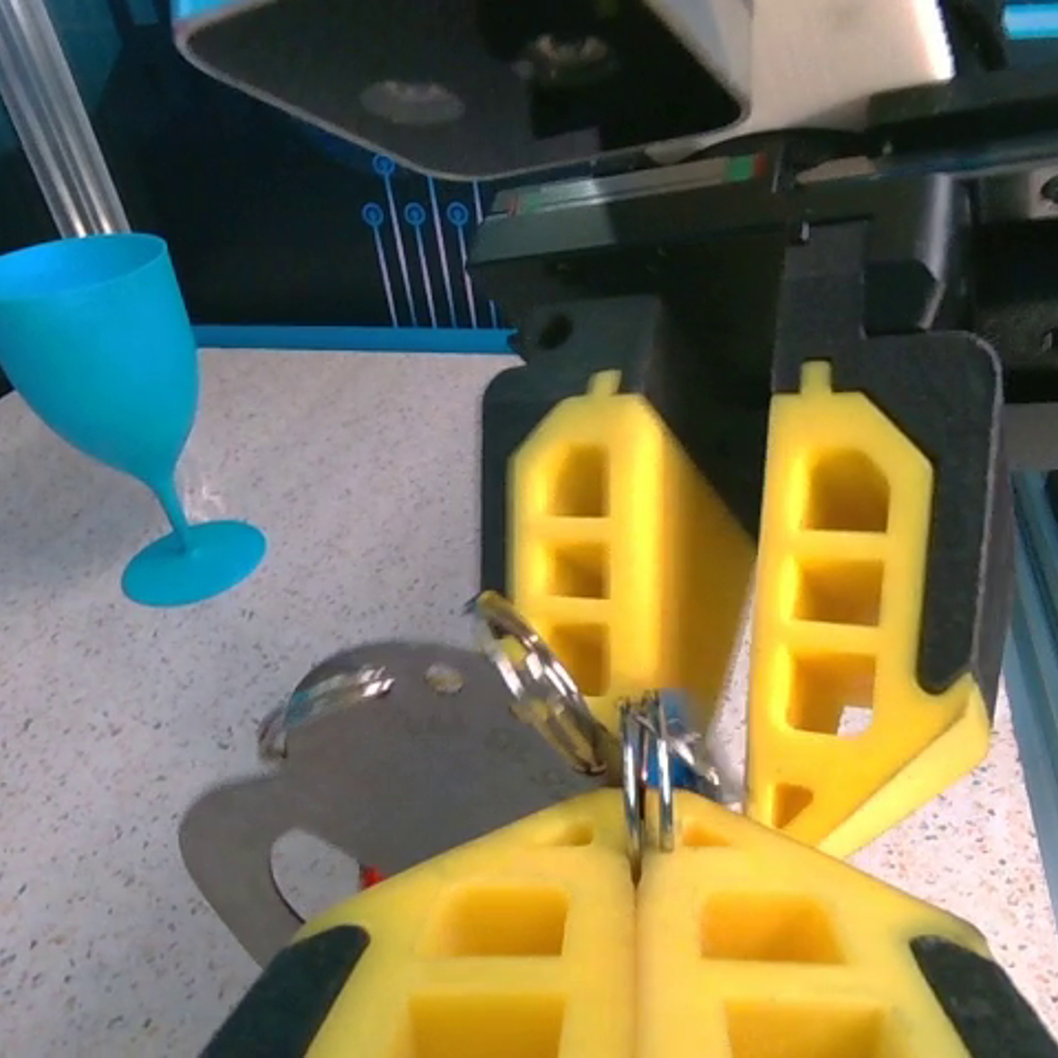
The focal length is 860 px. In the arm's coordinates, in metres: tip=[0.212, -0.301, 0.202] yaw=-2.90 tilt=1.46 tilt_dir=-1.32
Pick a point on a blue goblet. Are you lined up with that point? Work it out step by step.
Blue goblet: pixel (84, 325)
Where the gripper would land if lowered vertically: below the picture
Error right in the picture ≈ -0.229 m
Error up in the picture ≈ 0.273 m
Picture right, in the arm's axes = (cos(yaw), sin(yaw)) = (cos(-2.90), sin(-2.90)) = (-0.971, -0.239)
Picture up, in the arm's axes = (-sin(yaw), cos(yaw)) = (0.239, -0.971)
Move = error right * picture right + error up * picture up = -0.229 * (-0.971, -0.239) + 0.273 * (0.239, -0.971) = (0.288, -0.210) m
Target = tip + move = (0.212, -0.301) + (0.288, -0.210) = (0.500, -0.511) m
Length of the move = sqrt(0.288^2 + (-0.210)^2) = 0.356 m
Lined up (within 0.02 m)? 0.356 >= 0.02, so no
